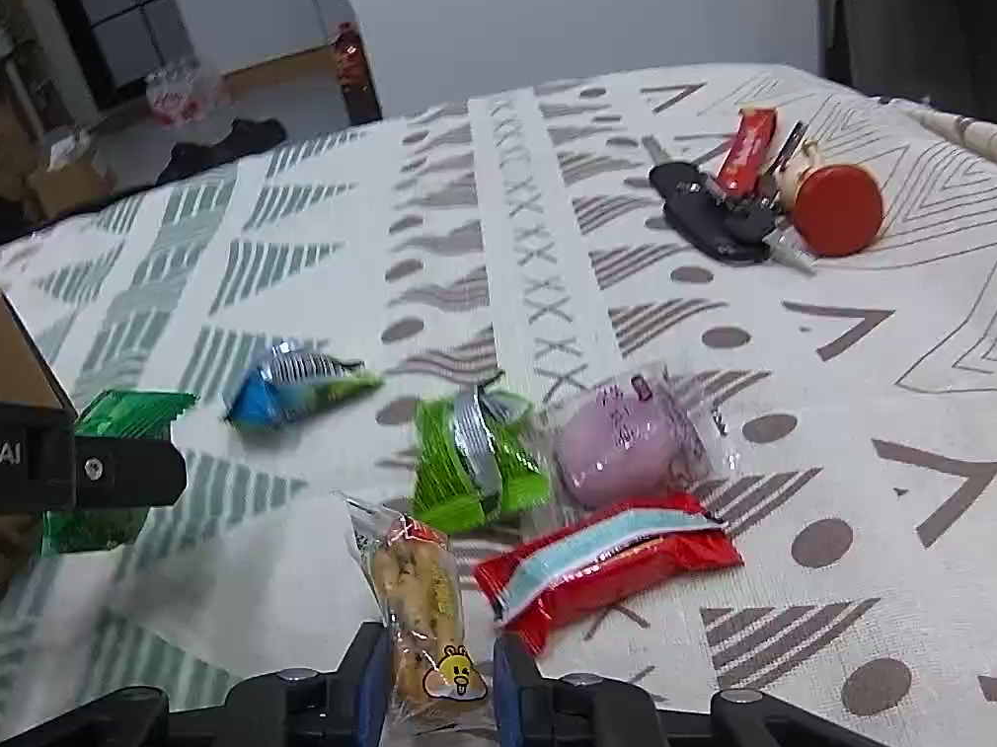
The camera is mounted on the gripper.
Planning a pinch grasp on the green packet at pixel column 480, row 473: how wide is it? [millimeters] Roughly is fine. Roughly 34 millimeters
